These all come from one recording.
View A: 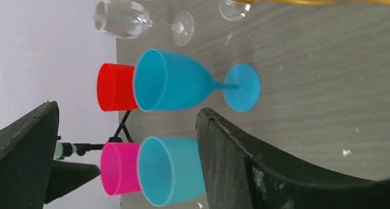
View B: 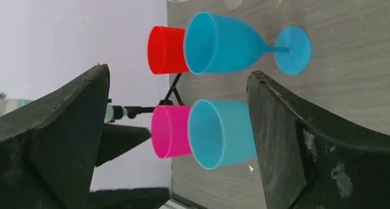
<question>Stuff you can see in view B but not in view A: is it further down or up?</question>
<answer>down</answer>
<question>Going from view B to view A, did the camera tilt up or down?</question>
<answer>up</answer>
